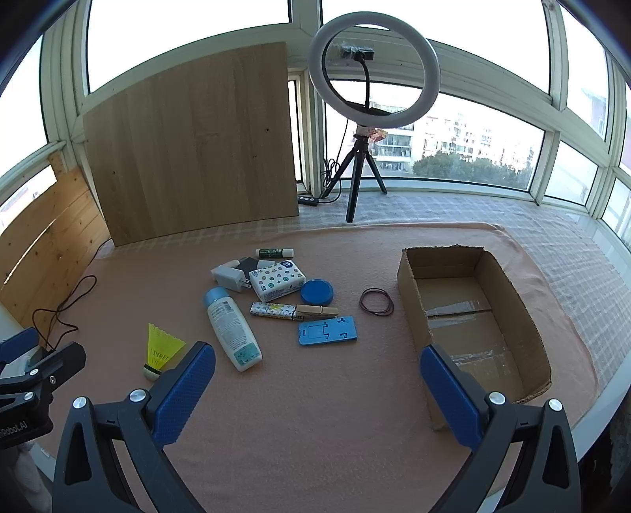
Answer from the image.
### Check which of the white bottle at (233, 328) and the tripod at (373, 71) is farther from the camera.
the tripod

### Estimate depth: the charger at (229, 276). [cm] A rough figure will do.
about 37 cm

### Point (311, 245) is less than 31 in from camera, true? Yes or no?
yes

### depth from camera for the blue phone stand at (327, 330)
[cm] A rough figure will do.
about 32 cm

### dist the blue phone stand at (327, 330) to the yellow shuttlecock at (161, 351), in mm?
about 237 mm

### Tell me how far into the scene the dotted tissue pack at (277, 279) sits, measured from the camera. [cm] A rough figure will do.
about 36 cm

